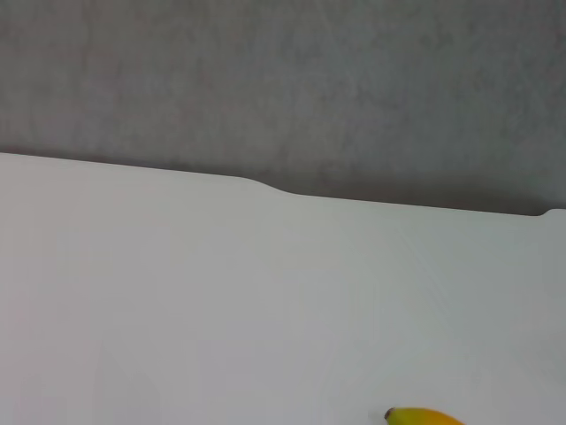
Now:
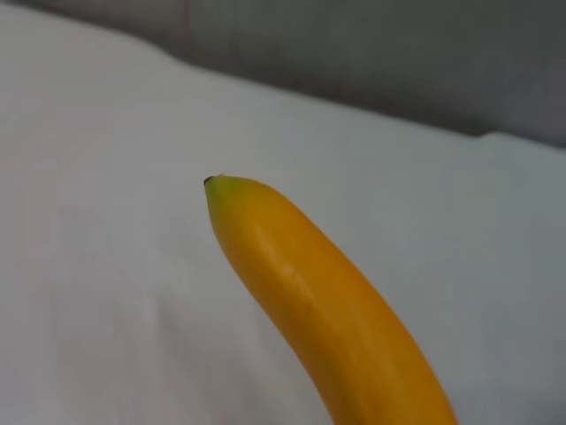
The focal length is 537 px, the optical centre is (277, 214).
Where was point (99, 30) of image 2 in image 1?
[216, 182]
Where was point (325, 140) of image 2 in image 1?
[410, 246]
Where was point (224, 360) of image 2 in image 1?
out of view
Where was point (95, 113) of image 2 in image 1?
[237, 252]
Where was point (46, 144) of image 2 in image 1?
[211, 283]
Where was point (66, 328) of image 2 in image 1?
out of view
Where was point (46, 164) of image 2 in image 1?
[217, 299]
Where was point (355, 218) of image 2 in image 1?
[457, 311]
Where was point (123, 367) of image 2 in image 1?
out of view
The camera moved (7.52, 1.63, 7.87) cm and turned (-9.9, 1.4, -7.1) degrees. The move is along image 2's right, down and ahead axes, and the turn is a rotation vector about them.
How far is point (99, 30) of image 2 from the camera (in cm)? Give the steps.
Same point in image 1: (216, 182)
Lens distortion: small
Without the rotation = (216, 182) rotated by (9.9, -1.4, 7.1) degrees = (211, 78)
Shift in x = 211 − 99 = 112 px
Pixels from centre = 211 − 277 = -66 px
Depth = (focal length × move right − pixels from centre × move ahead) ÷ shift = (537 × 7.52 − (-66) × 7.87) ÷ 112 = (4038.24 − (-519.42)) ÷ 112 = 4557.66 ÷ 112 = 40.7 cm
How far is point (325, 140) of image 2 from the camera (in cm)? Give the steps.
Same point in image 1: (410, 246)
Lens distortion: small
Without the rotation = (410, 246) rotated by (9.9, -1.4, 7.1) degrees = (397, 169)
Shift in x = 397 − 325 = 72 px
Pixels from centre = 397 − 277 = 120 px
Depth = (focal length × move right − pixels from centre × move ahead) ÷ shift = (537 × 7.52 − 120 × 7.87) ÷ 72 = (4038.24 − 944.4) ÷ 72 = 3093.84 ÷ 72 = 43.0 cm
